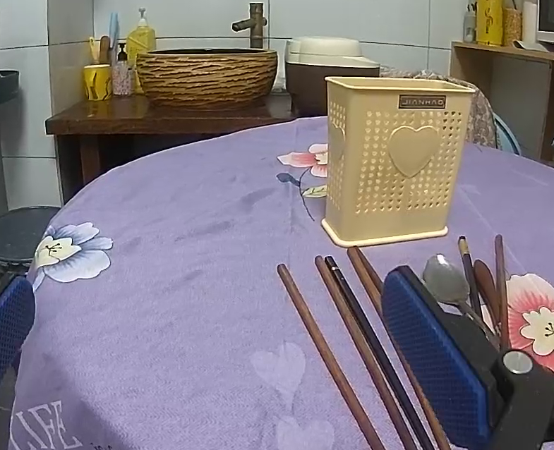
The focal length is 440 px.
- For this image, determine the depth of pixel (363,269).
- 37.9 centimeters
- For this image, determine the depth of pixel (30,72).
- 91.8 centimeters
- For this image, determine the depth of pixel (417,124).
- 38.1 centimeters
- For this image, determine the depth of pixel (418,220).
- 43.4 centimeters
